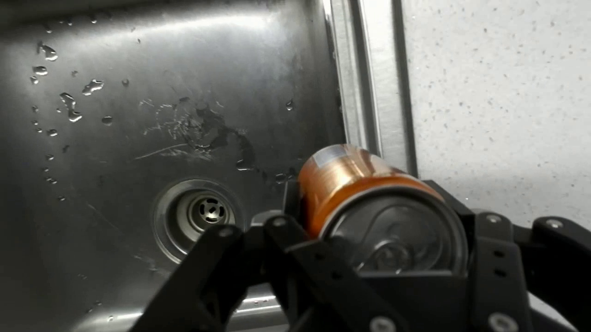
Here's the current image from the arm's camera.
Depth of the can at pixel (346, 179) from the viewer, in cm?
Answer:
12.9 centimeters.
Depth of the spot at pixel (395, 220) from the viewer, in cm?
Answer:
12.1 centimeters.
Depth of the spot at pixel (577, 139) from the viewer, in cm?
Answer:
26.3 centimeters.
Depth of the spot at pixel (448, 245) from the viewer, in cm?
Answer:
12.2 centimeters.
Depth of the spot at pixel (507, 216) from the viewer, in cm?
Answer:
27.5 centimeters.
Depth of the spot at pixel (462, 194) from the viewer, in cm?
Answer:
27.1 centimeters.
